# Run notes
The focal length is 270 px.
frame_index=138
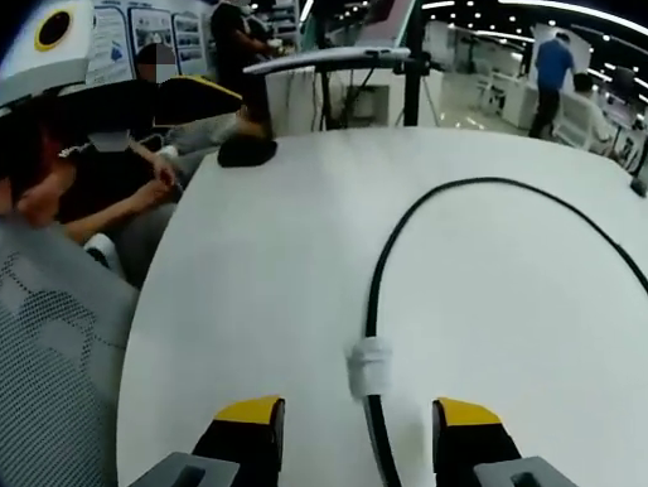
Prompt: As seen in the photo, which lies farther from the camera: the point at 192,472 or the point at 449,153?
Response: point at 449,153

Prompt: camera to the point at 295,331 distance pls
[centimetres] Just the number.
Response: 16.8

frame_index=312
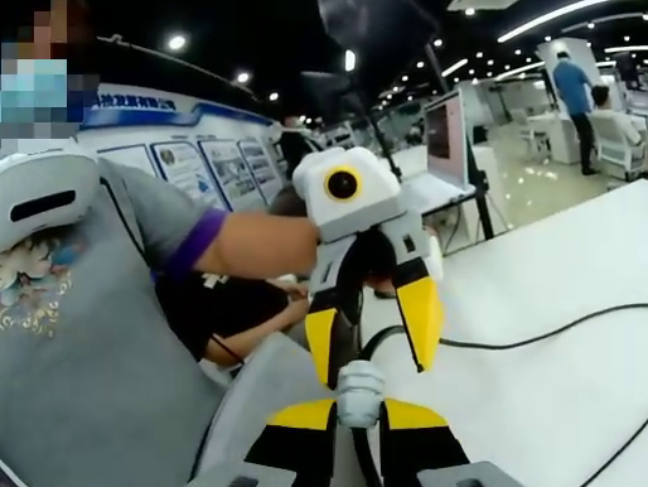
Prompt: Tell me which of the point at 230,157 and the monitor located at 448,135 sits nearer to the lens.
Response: monitor located at 448,135

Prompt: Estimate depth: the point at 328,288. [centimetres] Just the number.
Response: 18.3

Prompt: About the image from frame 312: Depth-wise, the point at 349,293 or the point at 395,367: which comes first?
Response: point at 349,293

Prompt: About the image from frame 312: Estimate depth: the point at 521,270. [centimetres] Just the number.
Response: 44.4

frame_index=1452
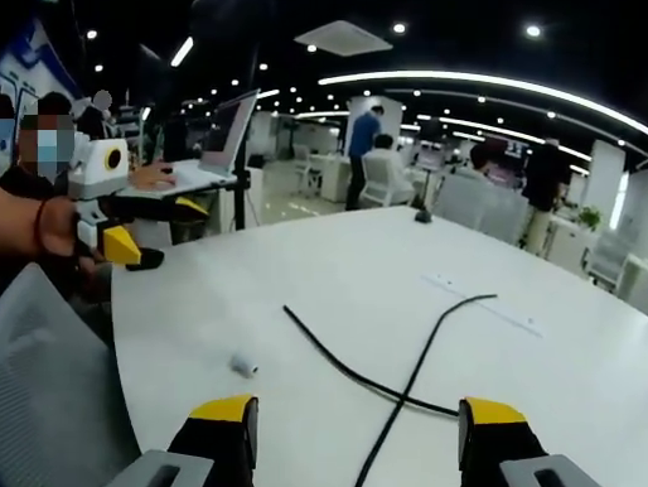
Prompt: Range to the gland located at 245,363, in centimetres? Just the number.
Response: 28.9

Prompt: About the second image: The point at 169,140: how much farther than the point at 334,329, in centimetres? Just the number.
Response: 173.1

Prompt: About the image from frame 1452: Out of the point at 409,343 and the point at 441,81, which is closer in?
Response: point at 409,343

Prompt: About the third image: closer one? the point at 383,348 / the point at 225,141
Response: point at 383,348

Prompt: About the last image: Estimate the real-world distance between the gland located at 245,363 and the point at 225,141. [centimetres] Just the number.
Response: 63.2

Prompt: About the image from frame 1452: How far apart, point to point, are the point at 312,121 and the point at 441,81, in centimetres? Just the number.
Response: 303.2

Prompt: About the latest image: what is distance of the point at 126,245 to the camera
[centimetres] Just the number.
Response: 17.7

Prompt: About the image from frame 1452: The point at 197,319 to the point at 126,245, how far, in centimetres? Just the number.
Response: 21.7

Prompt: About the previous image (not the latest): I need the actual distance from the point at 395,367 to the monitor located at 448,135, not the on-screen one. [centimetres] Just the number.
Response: 57.4

